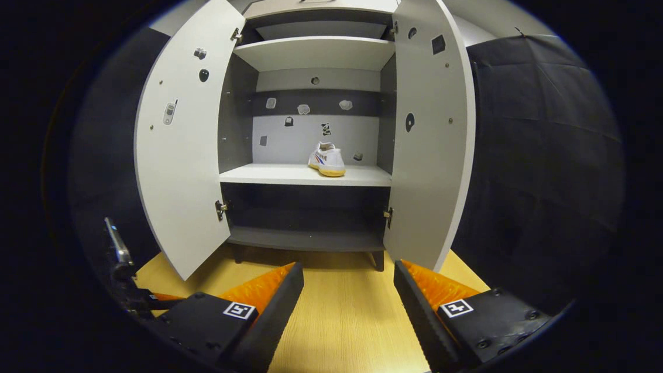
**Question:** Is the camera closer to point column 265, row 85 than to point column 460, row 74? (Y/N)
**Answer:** N

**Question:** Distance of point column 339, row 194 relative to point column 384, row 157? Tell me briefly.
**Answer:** About 24.5 centimetres.

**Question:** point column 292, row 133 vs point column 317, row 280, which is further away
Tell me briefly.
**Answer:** It would be point column 292, row 133.

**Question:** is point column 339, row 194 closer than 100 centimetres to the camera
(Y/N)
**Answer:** Y

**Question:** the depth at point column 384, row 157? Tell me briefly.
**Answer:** About 58.5 centimetres.

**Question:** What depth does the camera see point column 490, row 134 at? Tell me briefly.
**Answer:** Estimated at 68.4 centimetres.

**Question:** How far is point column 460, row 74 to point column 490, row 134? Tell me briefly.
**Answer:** About 88.1 centimetres.

